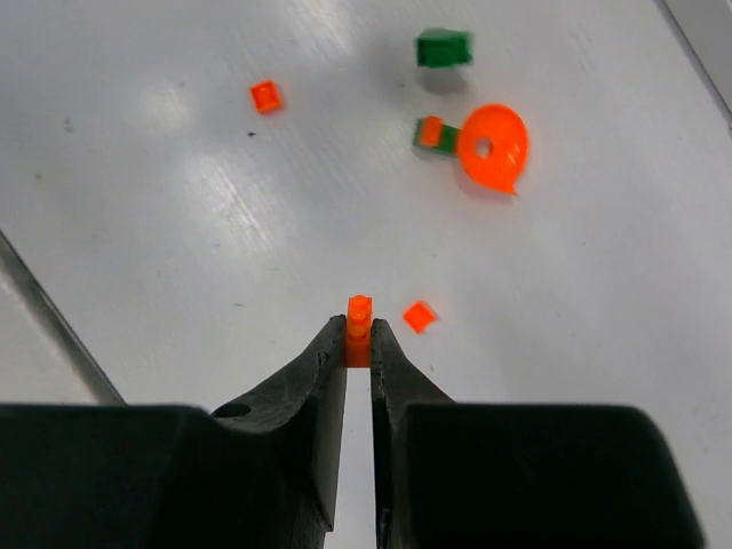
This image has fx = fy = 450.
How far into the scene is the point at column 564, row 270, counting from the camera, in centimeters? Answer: Approximately 29.0 cm.
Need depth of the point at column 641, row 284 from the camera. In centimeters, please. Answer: Depth: 28.8 cm.
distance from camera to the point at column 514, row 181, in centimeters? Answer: It's 27.5 cm away.
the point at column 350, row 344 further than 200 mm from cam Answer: no
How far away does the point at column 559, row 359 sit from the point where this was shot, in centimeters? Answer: About 29.6 cm.
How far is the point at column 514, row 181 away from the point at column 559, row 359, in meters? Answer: About 0.121 m, straight-line.
